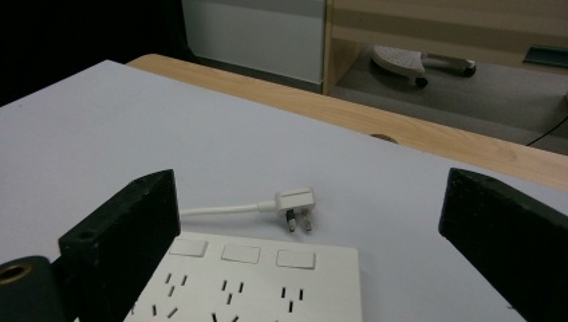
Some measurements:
### Does the gap between the lens and the plug at (295, 201) exceed 20 inches?
A. Yes B. No
B

### Depth to the spot at (315, 250), please.
A. 15.3 inches B. 9.1 inches
B

### In the actual world, the plug at (295, 201) is how far from the spot at (117, 81)?
A. 30.4 inches B. 17.0 inches
B

### Can you tell me which is farther away, the spot at (381, 154) or the spot at (131, 67)?
A. the spot at (381, 154) B. the spot at (131, 67)
B

### How far away from the viewer does the spot at (204, 269) sit?
A. 5.2 inches B. 24.6 inches C. 8.8 inches D. 14.7 inches
C

### Give the depth of the spot at (271, 19) relative to the camera.
A. 20.0 inches B. 56.2 inches C. 33.5 inches
B

### Camera-to-spot at (117, 81) range?
A. 20.1 inches B. 40.7 inches
A

